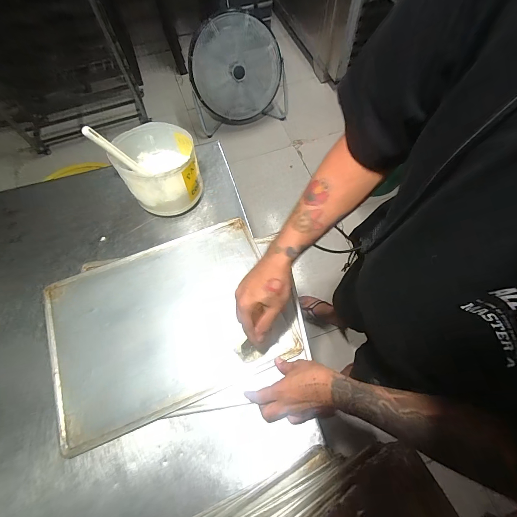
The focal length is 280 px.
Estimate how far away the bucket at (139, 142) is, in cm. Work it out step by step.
Endpoints: (108, 159), (197, 159)
Actual size ≈ 20.8 cm
Apparent size = 197 - 108 = 89 px
Depth = focal length × actual size / apparent size = 280 × 20.8 / 89 = 65.4 cm
